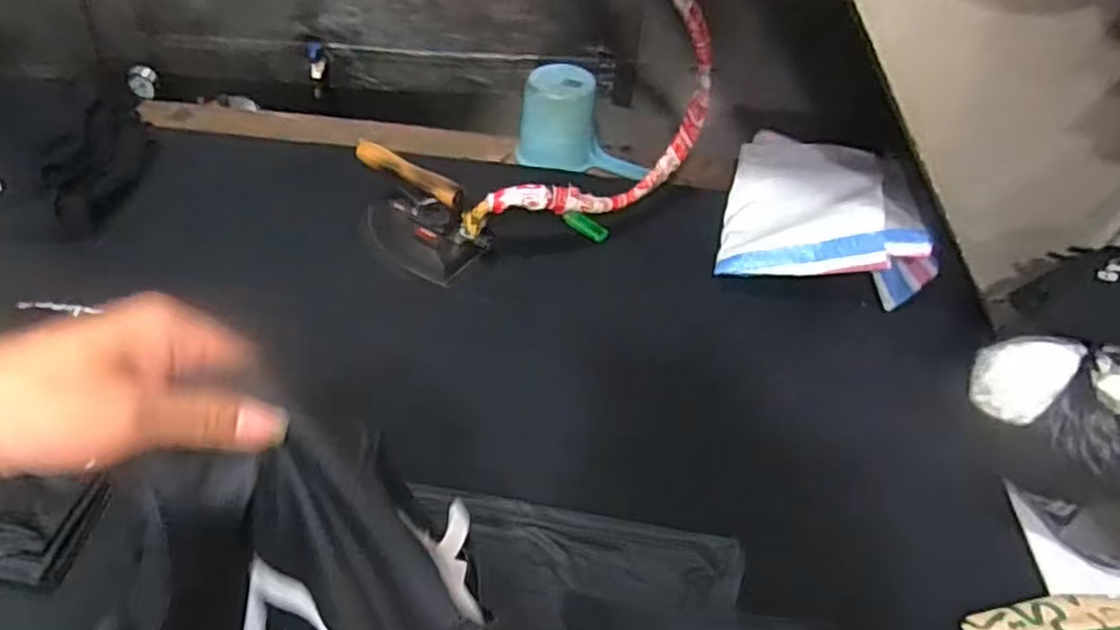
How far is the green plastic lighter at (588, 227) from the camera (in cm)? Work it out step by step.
Opposite edges: (565, 213), (606, 239)
Actual span ≈ 7.2 cm
Span in pixels = √((606 - 565)² + (239 - 213)²) = 49 px
Focal length ≈ 720 px
Distance from the camera = focal length × actual span / span in pixels = 720 × 7.2 / 49 = 105.8 cm
